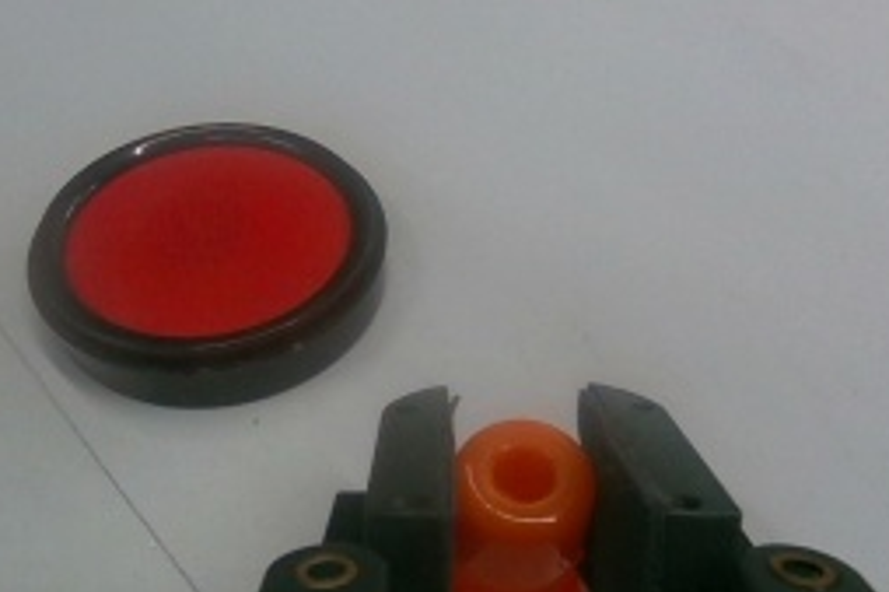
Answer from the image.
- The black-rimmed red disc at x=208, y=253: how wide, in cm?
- 6.6 cm
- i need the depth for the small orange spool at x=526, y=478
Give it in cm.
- 9.5 cm
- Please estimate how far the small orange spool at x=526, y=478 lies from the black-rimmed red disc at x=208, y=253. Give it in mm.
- 87 mm
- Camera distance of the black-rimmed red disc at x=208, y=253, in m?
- 0.148 m
